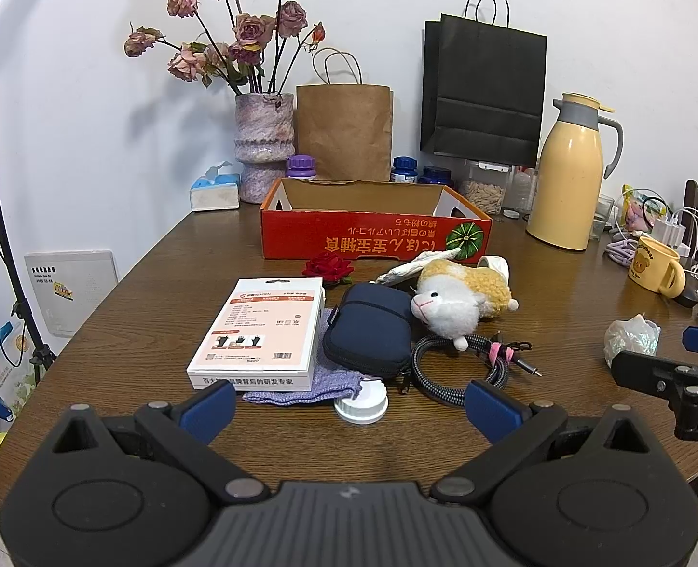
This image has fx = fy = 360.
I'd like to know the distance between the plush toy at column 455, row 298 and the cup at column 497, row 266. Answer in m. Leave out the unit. 0.127
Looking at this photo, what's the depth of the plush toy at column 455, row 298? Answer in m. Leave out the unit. 0.301
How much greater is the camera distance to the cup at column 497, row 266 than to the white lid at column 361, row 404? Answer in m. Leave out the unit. 0.150
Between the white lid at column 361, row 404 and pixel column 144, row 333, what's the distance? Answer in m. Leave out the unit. 0.236
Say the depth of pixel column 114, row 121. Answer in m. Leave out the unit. 0.716
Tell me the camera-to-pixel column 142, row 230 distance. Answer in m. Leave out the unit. 0.861
